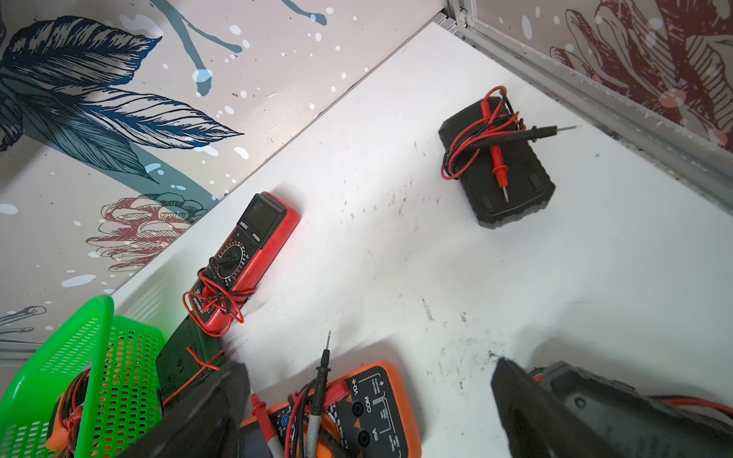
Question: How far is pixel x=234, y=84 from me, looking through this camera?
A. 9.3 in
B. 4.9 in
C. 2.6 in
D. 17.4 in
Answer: D. 17.4 in

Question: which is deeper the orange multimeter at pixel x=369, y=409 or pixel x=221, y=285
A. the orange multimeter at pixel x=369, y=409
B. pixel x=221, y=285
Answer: B. pixel x=221, y=285

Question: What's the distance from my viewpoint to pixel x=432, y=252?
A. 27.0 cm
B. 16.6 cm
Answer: A. 27.0 cm

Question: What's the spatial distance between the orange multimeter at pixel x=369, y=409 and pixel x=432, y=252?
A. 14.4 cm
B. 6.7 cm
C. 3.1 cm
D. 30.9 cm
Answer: A. 14.4 cm

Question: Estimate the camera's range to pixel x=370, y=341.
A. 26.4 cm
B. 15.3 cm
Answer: A. 26.4 cm

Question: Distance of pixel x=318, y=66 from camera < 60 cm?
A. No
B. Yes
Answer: B. Yes

